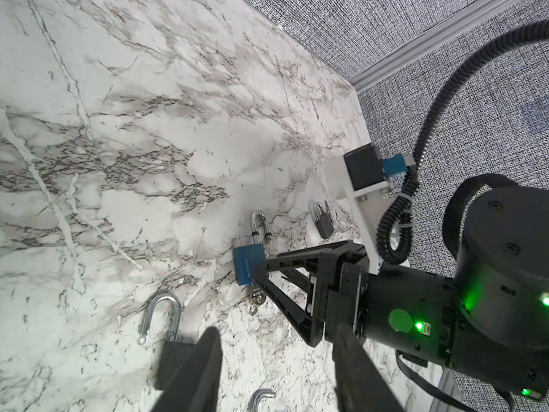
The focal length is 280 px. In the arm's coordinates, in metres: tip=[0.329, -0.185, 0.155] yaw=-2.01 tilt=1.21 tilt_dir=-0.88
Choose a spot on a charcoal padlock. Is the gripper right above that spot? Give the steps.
Charcoal padlock: at (178, 358)
Spot straight below the gripper: (95, 354)
Gap right in the image ≈ -0.031 m, ignoring height (the point only appears right of the landing spot because of the viewpoint)
Gap up in the image ≈ -0.004 m
Image right, in the arm's axes = (cos(yaw), sin(yaw)) = (cos(-2.01), sin(-2.01)) = (-0.425, -0.905)
Image up, in the arm's axes = (-sin(yaw), cos(yaw)) = (0.905, -0.425)
Move = gap right · image right + gap up · image up = -0.031 · (-0.425, -0.905) + (-0.004) · (0.905, -0.425) = (0.010, 0.030) m
New position = tip + move = (0.329, -0.185) + (0.010, 0.030) = (0.339, -0.155) m
Distance to move = √(0.010² + 0.030²) = 0.032 m
Lined up (within 0.02 m)? 0.032 ≥ 0.02, so no
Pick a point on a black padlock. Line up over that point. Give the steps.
Black padlock: at (325, 226)
Spot straight below the gripper: (95, 354)
Gap right in the image ≈ 0.270 m
Gap up in the image ≈ 0.159 m
Image right, in the arm's axes = (cos(yaw), sin(yaw)) = (cos(-2.01), sin(-2.01)) = (-0.425, -0.905)
Image up, in the arm's axes = (-sin(yaw), cos(yaw)) = (0.905, -0.425)
Move = gap right · image right + gap up · image up = 0.270 · (-0.425, -0.905) + 0.159 · (0.905, -0.425) = (0.029, -0.312) m
New position = tip + move = (0.329, -0.185) + (0.029, -0.312) = (0.358, -0.497) m
Distance to move = √(0.029² + (-0.312)²) = 0.313 m
Lined up before moving (within 0.02 m)? 0.313 ≥ 0.02, so no
